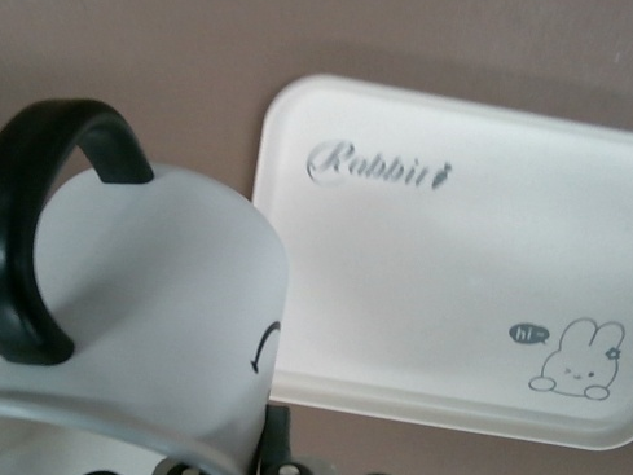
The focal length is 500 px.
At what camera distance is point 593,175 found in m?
0.317

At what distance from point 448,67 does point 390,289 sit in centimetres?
14.1

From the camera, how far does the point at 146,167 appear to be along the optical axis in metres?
0.147

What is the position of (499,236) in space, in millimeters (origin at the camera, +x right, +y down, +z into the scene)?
(116, 0, 329)

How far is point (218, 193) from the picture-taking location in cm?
15.9

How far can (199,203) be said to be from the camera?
0.493 feet

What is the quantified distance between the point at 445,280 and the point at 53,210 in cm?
25.7

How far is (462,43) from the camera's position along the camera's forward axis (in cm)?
29.3

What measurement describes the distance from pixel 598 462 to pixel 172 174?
0.402 metres

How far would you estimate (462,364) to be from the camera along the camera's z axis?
0.359 m

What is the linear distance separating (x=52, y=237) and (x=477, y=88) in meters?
0.251

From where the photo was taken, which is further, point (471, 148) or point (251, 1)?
point (471, 148)

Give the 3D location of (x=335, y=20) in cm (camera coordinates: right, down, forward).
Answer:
(1.0, -12.1, 28.8)

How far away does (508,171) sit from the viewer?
315 millimetres

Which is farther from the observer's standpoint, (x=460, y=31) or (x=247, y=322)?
(x=460, y=31)

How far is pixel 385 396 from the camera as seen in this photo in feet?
1.203

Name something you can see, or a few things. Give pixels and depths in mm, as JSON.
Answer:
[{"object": "cup", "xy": [126, 350], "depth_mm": 110}]

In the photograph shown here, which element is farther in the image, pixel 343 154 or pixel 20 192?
pixel 343 154
